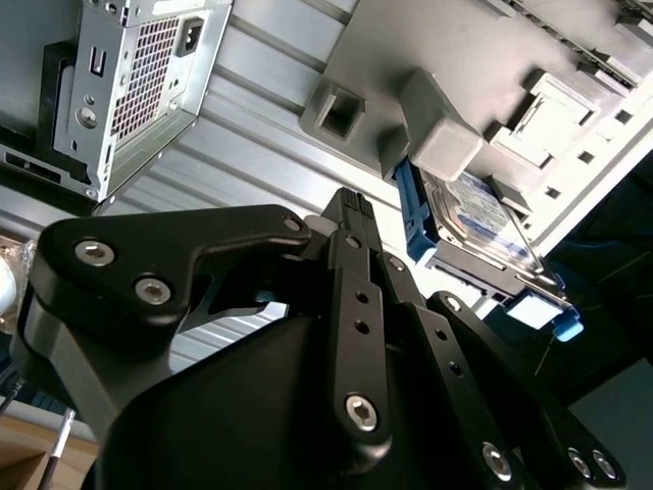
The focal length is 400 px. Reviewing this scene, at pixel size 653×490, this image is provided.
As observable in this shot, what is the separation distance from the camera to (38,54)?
17.8 cm

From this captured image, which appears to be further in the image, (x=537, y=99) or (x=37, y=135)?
(x=537, y=99)

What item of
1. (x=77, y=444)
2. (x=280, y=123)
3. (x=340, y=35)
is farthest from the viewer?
(x=77, y=444)

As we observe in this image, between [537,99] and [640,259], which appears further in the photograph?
[640,259]

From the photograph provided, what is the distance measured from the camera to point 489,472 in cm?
6.3

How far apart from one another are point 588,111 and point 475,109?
3.36 inches

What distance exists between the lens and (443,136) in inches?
7.94

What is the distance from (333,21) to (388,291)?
10.33 inches

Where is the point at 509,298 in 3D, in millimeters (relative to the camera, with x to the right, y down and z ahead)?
(112, 34, 244)

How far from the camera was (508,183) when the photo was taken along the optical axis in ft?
1.179

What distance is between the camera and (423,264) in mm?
222

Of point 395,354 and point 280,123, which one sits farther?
point 280,123

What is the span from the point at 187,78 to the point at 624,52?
0.332 metres

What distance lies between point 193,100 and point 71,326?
0.989 ft

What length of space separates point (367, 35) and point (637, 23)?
0.181 metres

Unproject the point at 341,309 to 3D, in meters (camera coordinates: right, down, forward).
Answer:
(0.003, 0.014, 0.087)

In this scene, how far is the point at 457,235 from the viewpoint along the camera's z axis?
9.21 inches

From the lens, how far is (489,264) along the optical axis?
23.0 centimetres

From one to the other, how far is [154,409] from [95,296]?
0.86 inches

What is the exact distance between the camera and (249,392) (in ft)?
0.221

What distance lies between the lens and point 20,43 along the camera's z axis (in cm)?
17.6

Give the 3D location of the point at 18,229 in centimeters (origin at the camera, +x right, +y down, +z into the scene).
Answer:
(-33.0, -1.5, 43.0)

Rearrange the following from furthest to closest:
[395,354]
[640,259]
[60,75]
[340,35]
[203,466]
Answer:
1. [640,259]
2. [340,35]
3. [60,75]
4. [395,354]
5. [203,466]
